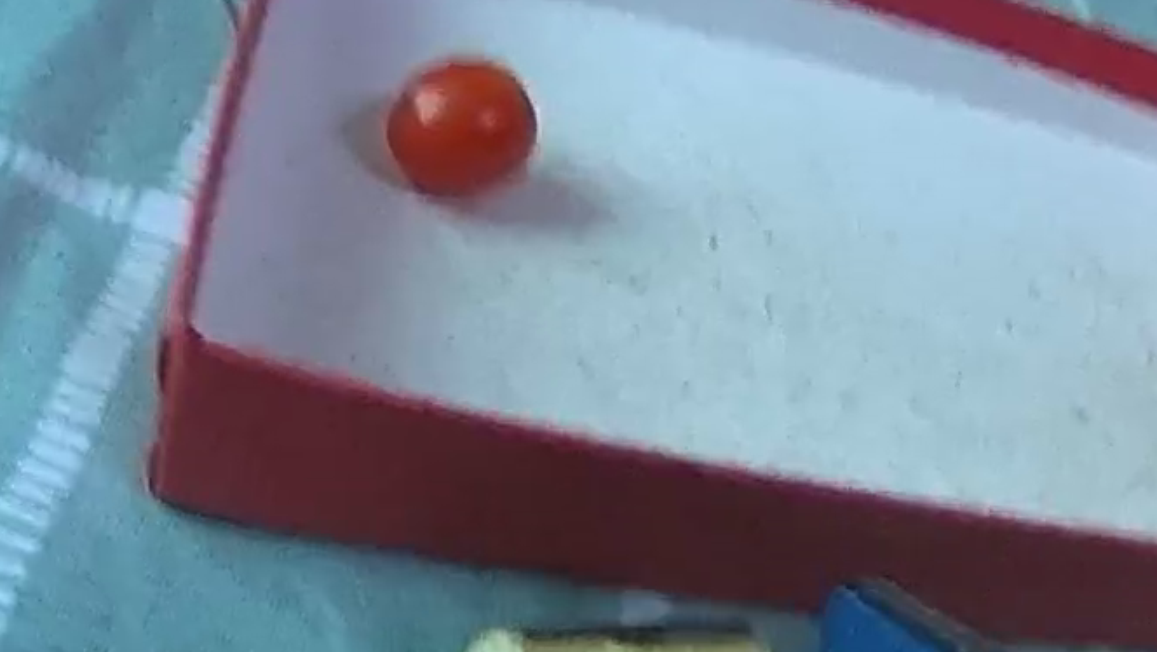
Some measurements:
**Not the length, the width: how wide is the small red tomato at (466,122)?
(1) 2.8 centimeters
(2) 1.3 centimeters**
(1)

